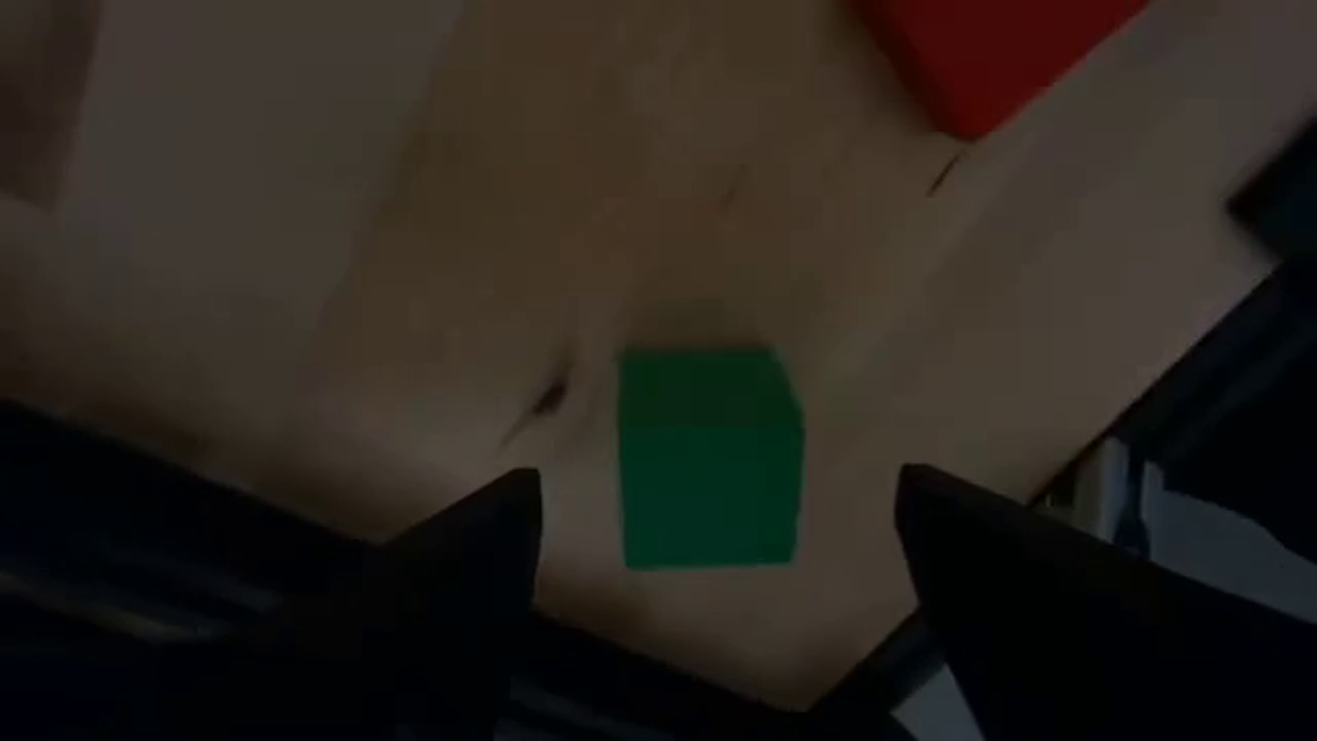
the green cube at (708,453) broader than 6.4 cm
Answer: no
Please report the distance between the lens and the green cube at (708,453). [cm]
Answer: approx. 10.5 cm
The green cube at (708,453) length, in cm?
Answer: approx. 4.2 cm
